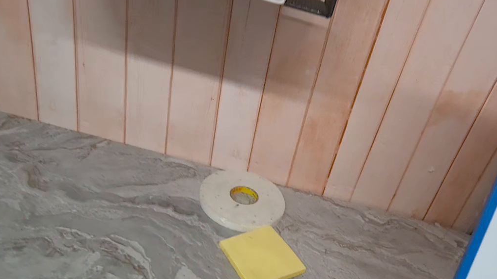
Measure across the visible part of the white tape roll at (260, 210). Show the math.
Physical size ≈ 12.2 cm
Edges: (200, 196), (284, 207)
Apparent size = √((284 - 200)² + (207 - 196)²) = 85 px
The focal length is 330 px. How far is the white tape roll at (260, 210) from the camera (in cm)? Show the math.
Depth = focal length × physical size / apparent size = 330 × 12.2 / 85 = 47.4 cm
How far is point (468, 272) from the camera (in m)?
0.214
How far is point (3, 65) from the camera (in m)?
0.524
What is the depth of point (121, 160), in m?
0.502
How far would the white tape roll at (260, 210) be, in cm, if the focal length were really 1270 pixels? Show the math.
Depth = focal length × physical size / apparent size = 1270 × 12.2 / 85 = 182.3 cm
